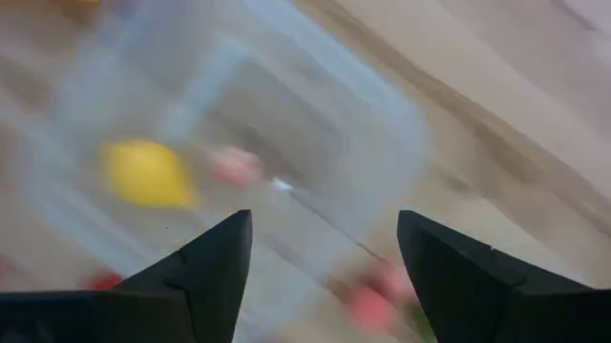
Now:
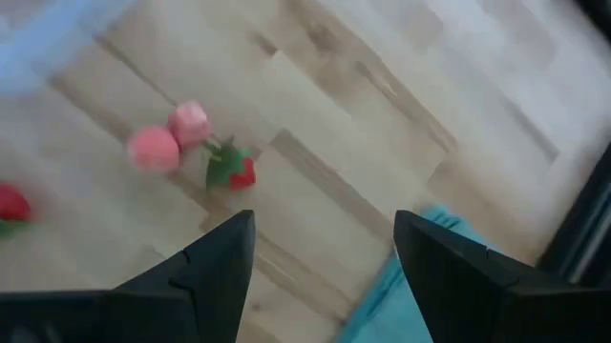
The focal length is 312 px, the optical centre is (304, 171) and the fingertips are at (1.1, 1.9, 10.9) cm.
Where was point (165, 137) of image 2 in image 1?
[381, 302]
